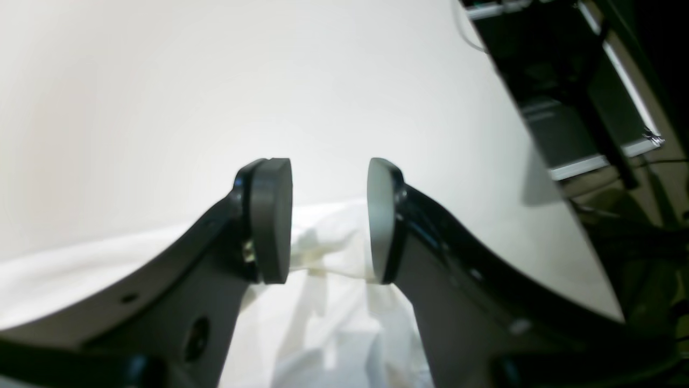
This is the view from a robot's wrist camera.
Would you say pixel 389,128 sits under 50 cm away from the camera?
yes
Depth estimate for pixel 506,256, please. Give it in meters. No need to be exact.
about 0.26 m
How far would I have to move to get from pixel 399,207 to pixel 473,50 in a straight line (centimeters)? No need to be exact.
about 30 cm
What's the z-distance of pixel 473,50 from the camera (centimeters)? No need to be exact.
about 31 cm
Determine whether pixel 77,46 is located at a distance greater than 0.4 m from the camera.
no
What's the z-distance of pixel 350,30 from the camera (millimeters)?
about 300 mm
